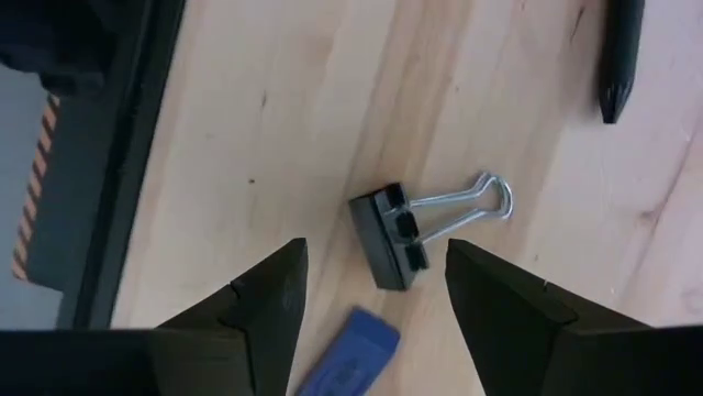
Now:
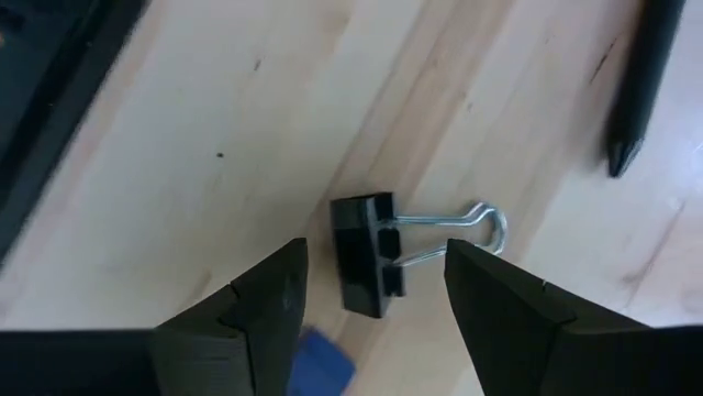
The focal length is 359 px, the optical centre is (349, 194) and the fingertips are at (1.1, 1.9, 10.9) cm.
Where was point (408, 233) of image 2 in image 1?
[422, 213]
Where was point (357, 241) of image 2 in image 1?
[376, 231]
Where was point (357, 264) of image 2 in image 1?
[379, 250]
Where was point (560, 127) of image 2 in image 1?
[549, 85]
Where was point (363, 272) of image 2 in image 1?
[385, 256]
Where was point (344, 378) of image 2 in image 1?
[391, 345]
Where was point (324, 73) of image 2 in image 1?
[322, 92]
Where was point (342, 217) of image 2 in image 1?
[359, 212]
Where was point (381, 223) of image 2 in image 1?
[396, 210]
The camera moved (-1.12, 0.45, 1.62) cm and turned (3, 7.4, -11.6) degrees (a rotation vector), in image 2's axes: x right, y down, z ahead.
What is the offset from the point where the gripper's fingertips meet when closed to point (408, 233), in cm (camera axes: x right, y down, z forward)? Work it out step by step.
Match in image 1: (422, 213)
Lens distortion: small
With the camera's turn undone = (422, 213) rotated by (-3, -7.4, 11.6) degrees = (368, 241)
Disparity in x = 368 − 408 = -40 px
Pixels from centre = 368 − 349 = 19 px
Depth = (focal length × move right − pixels from centre × move ahead) ÷ disparity = (359 × (-1.12) − 19 × 1.62) ÷ (-40) = (-402.08 − 30.78) ÷ (-40) = -432.86 ÷ (-40) = 10.8 cm
Right of the camera = (x − centre x) × depth ÷ focal length = (408 − 349) × 10.8 ÷ 359 = 1.8 cm
Down from the camera = (y − centre y) × depth ÷ focal length = (233 − 194) × 10.8 ÷ 359 = 1.2 cm
From the fingertips = (right, down, depth) − fingertips = (1.8, 1.2, 10.8) − (1.1, 1.9, 10.9) = (0.7, -0.7, -0.1) cm
Between the fingers? yes
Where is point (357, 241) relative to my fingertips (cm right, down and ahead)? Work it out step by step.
Match in image 1: (376, 231)
Lens distortion: small
With the camera's turn undone = (376, 231) rotated by (-3, -7.4, 11.6) degrees = (320, 250)
Disparity in x = 320 − 357 = -37 px
Pixels from centre = 320 − 349 = -29 px
Depth = (focal length × move right − pixels from centre × move ahead) ÷ disparity = (359 × (-1.12) − (-29) × 1.62) ÷ (-37) = (-402.08 − (-46.98)) ÷ (-37) = -355.1 ÷ (-37) = 9.6 cm
Right of the camera = (x − centre x) × depth ÷ focal length = (357 − 349) × 9.6 ÷ 359 = 0.2 cm
Down from the camera = (y − centre y) × depth ÷ focal length = (241 − 194) × 9.6 ÷ 359 = 1.3 cm
From the fingertips = (right, down, depth) − fingertips = (0.2, 1.3, 9.6) − (1.1, 1.9, 10.9) = (-0.9, -0.6, -1.3) cm
Between the fingers? maybe
